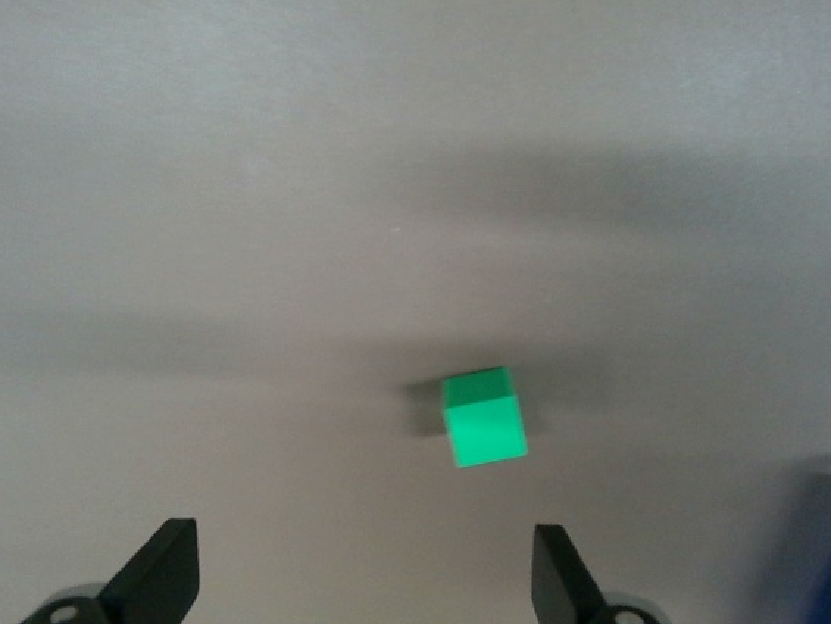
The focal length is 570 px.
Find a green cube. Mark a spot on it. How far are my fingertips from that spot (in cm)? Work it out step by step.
Where the fingertips would meet: pixel (365, 559), depth ≈ 16.4 cm
Green cube: pixel (484, 417), depth ≈ 27.0 cm
Forward = object depth - fingertip depth = 27.0 - 16.4 = 10.6 cm
Right of the fingertips ≈ 5.0 cm
Down from the fingertips ≈ -2.7 cm
Straight-line distance = √(forward² + right² + down²) = √(10.6² + 5.0² + (-2.7)²) = 12.0 cm
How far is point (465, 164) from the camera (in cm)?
25.9
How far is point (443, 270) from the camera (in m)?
0.28
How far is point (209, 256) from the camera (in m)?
0.28
